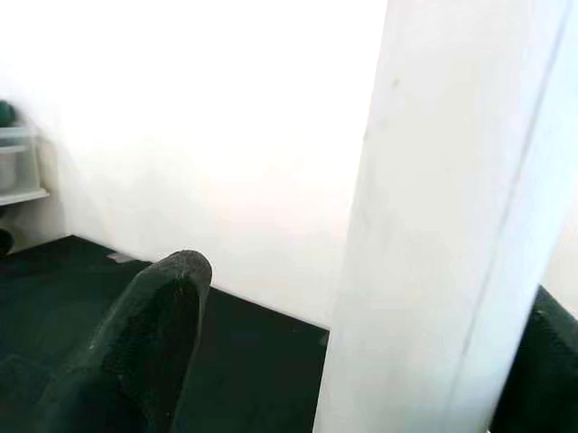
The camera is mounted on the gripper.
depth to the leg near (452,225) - 60 mm.
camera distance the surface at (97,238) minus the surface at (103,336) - 735 mm.
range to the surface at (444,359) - 64 mm.
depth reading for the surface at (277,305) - 597 mm.
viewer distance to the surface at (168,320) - 71 mm.
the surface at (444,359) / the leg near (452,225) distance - 24 mm.
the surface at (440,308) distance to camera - 64 mm.
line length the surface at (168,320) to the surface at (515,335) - 64 mm.
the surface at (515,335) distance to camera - 65 mm.
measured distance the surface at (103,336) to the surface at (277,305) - 548 mm.
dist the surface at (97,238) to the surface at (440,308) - 865 mm.
